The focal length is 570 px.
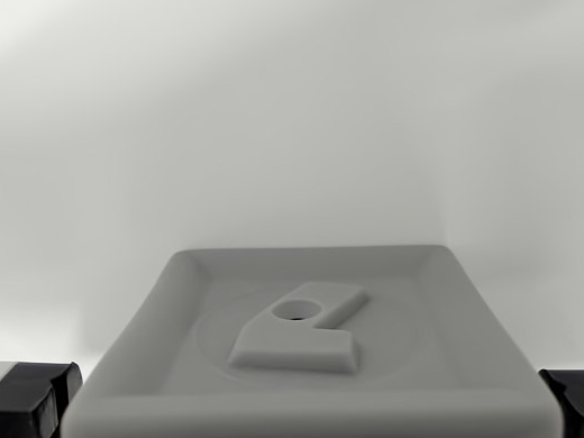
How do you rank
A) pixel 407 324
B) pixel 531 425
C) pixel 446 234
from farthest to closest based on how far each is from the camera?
pixel 446 234, pixel 407 324, pixel 531 425

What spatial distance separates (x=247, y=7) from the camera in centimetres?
10.1

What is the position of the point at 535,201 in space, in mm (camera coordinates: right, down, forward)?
(47, -3, 108)

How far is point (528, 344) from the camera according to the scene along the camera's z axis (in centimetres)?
11.6

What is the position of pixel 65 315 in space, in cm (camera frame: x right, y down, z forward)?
(-4.6, 2.0, 12.0)

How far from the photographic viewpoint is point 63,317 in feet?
0.394

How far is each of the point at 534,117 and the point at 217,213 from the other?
0.062 meters

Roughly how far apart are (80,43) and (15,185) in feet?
0.100

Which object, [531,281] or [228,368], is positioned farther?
[531,281]

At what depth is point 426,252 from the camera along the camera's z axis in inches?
4.31

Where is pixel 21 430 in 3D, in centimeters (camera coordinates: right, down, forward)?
(-4.1, 3.2, 8.8)

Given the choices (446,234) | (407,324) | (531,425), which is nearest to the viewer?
(531,425)

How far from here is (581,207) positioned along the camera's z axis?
108 mm

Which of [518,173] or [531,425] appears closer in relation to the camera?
[531,425]

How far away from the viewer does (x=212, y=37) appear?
10.3 cm

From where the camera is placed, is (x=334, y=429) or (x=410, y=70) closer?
(x=334, y=429)

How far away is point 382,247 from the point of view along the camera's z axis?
11.1 centimetres

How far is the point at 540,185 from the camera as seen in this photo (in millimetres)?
107

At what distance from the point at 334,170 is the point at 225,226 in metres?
0.024

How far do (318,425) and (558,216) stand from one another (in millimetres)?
70

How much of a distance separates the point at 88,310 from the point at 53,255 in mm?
13

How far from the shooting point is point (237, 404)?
0.213ft
